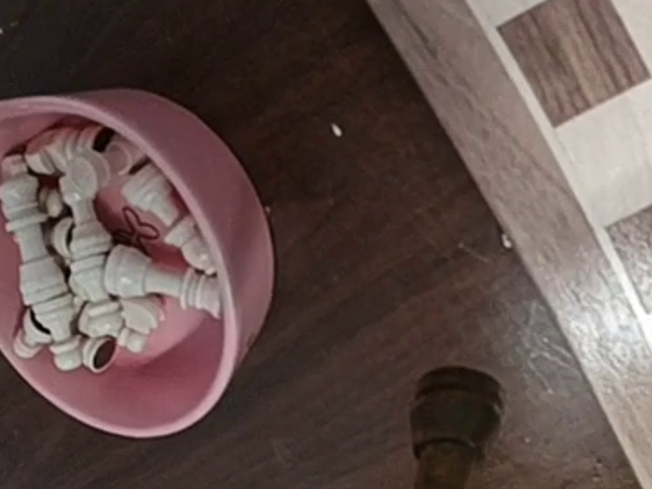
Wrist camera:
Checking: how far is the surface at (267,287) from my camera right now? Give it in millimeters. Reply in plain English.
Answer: The camera is separated from the surface at (267,287) by 215 millimeters.
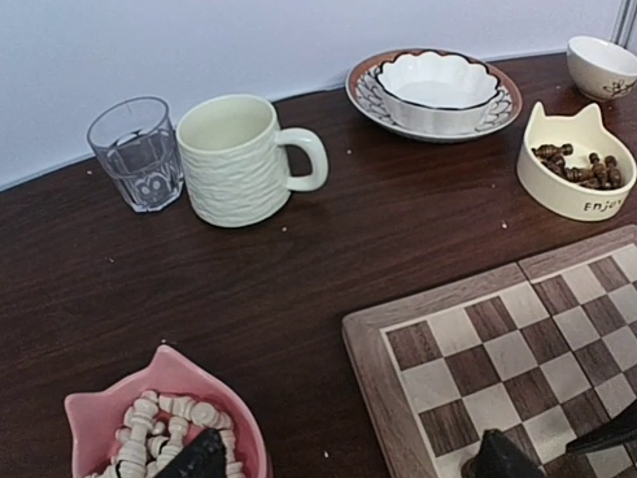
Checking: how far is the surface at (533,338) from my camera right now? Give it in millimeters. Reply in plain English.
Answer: The camera is separated from the surface at (533,338) by 273 millimeters.
